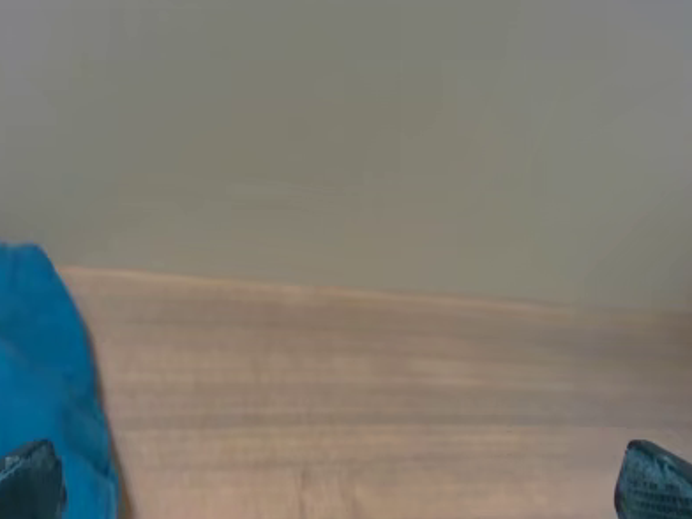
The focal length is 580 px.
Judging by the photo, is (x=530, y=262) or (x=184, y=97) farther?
(x=530, y=262)

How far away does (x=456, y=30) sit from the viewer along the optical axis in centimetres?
54.7

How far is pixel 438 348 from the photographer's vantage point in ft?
1.923

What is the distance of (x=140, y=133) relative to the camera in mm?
544

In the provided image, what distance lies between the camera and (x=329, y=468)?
0.408 meters

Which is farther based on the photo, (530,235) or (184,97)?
(530,235)

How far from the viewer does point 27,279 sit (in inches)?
19.33

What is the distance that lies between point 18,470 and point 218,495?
12.34 inches

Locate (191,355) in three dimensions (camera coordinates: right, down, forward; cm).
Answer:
(-13.5, 8.4, 49.9)

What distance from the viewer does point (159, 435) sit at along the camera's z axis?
1.336ft

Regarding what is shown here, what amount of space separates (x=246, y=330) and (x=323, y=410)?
5.00 inches

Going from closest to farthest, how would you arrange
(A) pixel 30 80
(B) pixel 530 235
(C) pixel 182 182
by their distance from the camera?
(A) pixel 30 80, (C) pixel 182 182, (B) pixel 530 235

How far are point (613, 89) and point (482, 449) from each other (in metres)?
0.403

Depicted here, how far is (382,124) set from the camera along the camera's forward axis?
581mm

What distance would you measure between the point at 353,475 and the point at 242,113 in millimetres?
344

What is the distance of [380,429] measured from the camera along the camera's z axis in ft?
1.496

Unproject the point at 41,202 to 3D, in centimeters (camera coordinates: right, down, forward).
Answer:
(-29.9, -5.6, 56.0)

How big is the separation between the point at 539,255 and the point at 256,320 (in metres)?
0.354

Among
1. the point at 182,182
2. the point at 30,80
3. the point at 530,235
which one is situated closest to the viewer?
the point at 30,80

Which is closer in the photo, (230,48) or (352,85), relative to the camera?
(230,48)

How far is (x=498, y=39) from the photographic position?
558mm

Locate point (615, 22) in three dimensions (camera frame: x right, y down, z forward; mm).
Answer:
(268, -236, 569)

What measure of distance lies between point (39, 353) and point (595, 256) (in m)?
0.618
